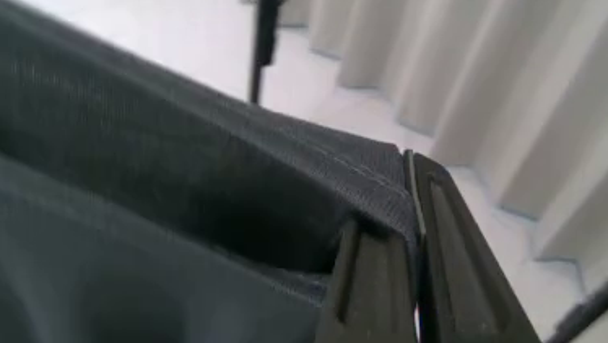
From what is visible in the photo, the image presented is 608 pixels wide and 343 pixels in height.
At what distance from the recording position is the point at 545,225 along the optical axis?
1.374 meters

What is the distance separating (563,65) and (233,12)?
1.192 meters

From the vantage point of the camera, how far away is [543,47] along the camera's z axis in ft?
4.048

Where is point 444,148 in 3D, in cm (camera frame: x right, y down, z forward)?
(41.7, -6.8, 152.5)

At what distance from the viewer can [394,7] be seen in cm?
155.6

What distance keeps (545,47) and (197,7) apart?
1.225m

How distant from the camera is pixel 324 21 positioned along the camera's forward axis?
5.887ft

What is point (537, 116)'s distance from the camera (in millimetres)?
1292

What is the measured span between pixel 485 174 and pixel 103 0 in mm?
1401

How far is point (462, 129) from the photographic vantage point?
1.476m

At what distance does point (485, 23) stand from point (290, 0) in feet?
2.641

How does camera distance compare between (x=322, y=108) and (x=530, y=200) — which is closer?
(x=530, y=200)

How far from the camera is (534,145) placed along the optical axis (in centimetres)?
131.0

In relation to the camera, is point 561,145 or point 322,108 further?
point 322,108

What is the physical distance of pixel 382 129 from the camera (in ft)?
5.369

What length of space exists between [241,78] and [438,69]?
0.622 m

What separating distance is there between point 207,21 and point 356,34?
56.3 cm

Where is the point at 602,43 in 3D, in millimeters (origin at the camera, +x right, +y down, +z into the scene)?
(650, -281, 1086)

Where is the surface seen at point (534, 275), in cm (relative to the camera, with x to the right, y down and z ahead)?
(62.4, 28.2, 136.3)

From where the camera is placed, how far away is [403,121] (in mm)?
1649
